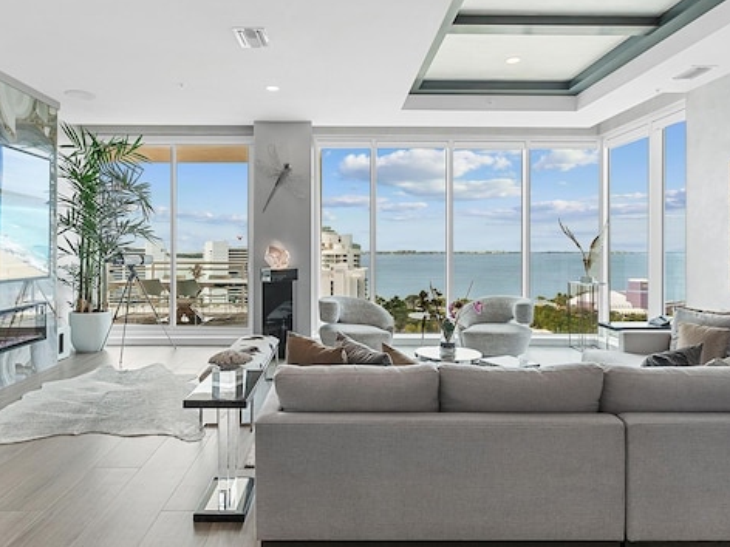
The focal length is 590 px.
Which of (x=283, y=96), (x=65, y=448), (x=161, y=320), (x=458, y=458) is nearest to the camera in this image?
(x=458, y=458)

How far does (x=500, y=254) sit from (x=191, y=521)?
573 centimetres

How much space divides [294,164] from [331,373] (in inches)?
188

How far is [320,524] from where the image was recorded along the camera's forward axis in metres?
2.41

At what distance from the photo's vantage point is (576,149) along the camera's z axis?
25.1 feet

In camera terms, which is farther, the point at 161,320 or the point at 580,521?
the point at 161,320

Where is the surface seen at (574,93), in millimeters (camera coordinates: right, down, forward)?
(2234, -1934, 6390)

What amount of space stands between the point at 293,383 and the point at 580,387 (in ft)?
3.92

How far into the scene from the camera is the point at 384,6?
12.0 ft

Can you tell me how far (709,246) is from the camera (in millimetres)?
5214

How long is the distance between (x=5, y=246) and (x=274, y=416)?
403cm

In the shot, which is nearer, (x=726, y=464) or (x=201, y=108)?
(x=726, y=464)

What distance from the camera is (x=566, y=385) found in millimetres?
2527

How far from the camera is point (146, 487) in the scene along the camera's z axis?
3.07 m

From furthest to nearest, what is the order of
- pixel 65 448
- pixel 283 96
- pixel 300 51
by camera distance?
pixel 283 96, pixel 300 51, pixel 65 448

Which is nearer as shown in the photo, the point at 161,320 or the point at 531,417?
the point at 531,417

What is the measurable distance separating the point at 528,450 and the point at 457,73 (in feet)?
15.2

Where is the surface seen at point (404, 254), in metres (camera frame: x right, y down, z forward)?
(0.49, -0.25, 7.57)

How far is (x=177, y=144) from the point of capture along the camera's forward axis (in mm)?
7381

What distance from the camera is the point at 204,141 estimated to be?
736 centimetres

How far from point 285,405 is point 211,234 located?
5354 mm

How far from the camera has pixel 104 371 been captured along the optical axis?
18.2 feet

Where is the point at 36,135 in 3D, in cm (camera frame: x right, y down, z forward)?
(-328, -138, 567)
